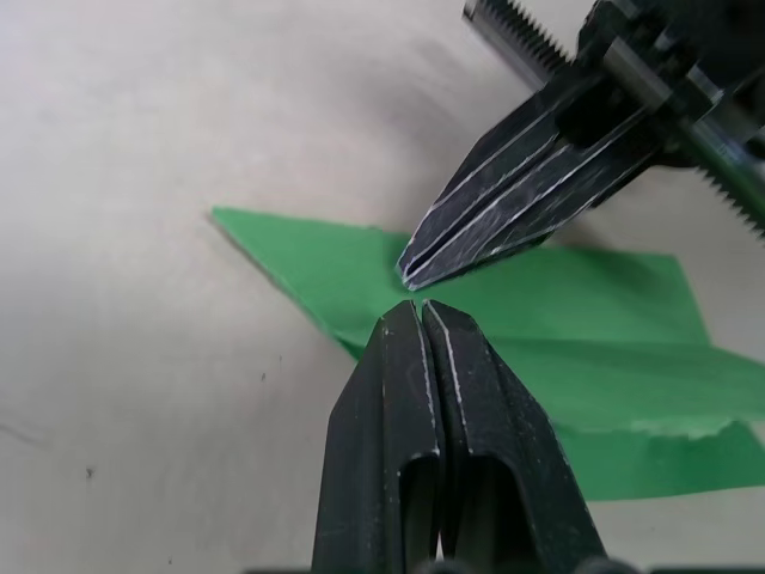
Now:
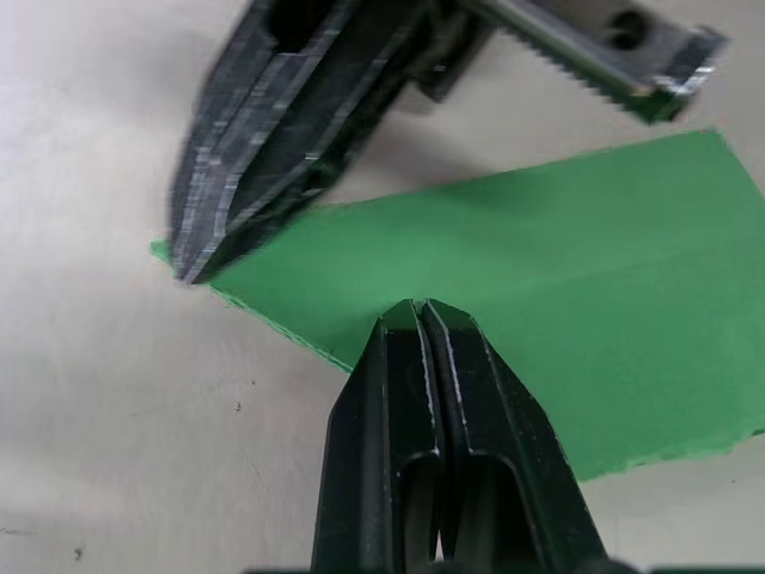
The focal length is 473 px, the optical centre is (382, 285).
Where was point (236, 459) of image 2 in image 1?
[252, 424]
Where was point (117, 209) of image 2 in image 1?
[189, 178]
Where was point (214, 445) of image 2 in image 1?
[235, 406]
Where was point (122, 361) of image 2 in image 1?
[165, 311]
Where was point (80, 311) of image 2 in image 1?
[135, 257]
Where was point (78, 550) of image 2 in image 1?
[89, 470]
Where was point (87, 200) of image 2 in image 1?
[163, 162]
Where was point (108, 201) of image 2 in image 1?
[181, 168]
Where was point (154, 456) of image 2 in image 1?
[178, 403]
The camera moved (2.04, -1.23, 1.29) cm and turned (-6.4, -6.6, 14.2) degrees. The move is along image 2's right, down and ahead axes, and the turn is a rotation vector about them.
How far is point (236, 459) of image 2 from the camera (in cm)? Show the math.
Match in image 1: (252, 424)
Lens distortion: small
Corrected for the turn = (252, 424) rotated by (6.4, 6.6, -14.2) degrees = (341, 386)
Disparity in x = 341 − 236 = 105 px
Pixels from centre = 341 − 382 = -41 px
Depth = (focal length × move right − pixels from centre × move ahead) ÷ disparity = (473 × 2.04 − (-41) × 1.29) ÷ 105 = (964.92 − (-52.89)) ÷ 105 = 1017.81 ÷ 105 = 9.7 cm
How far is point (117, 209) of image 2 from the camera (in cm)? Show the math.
Match in image 1: (189, 178)
Lens distortion: small
Corrected for the turn = (189, 178) rotated by (6.4, 6.6, -14.2) degrees = (219, 171)
Disparity in x = 219 − 117 = 102 px
Pixels from centre = 219 − 382 = -163 px
Depth = (focal length × move right − pixels from centre × move ahead) ÷ disparity = (473 × 2.04 − (-163) × 1.29) ÷ 102 = (964.92 − (-210.27)) ÷ 102 = 1175.19 ÷ 102 = 11.5 cm
